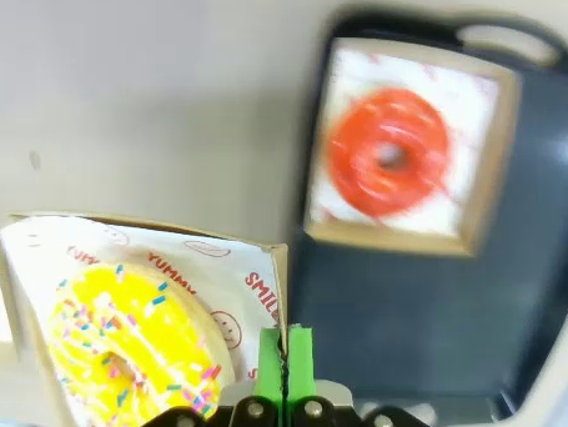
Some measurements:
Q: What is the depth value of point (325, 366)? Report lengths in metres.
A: 0.422
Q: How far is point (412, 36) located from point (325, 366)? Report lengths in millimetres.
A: 305
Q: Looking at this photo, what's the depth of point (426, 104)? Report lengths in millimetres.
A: 297
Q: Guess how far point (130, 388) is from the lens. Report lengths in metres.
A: 0.168
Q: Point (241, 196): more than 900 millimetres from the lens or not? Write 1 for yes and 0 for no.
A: 0
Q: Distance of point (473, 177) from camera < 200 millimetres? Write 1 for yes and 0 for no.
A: 0
